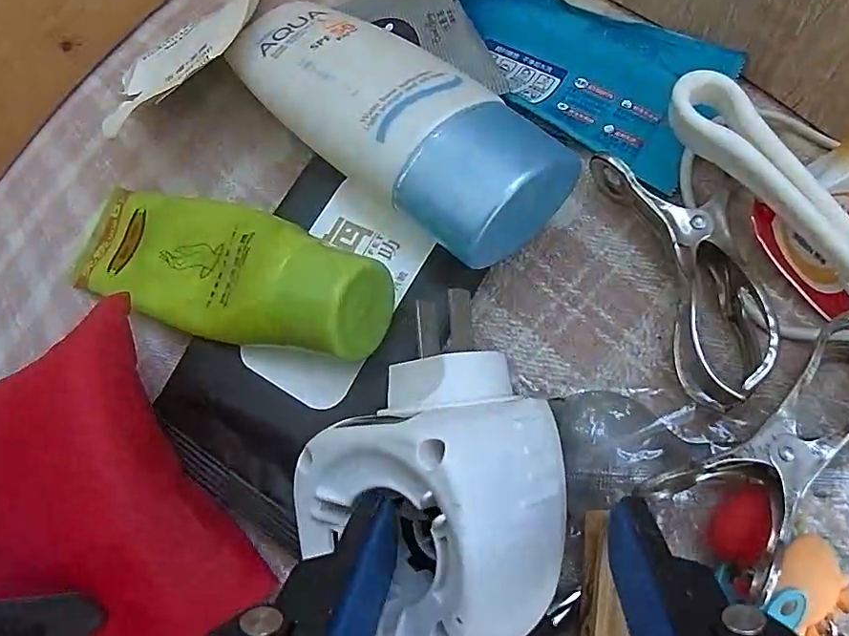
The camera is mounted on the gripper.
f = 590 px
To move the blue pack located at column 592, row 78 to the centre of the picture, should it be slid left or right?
Left.
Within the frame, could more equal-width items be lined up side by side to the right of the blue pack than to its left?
No.
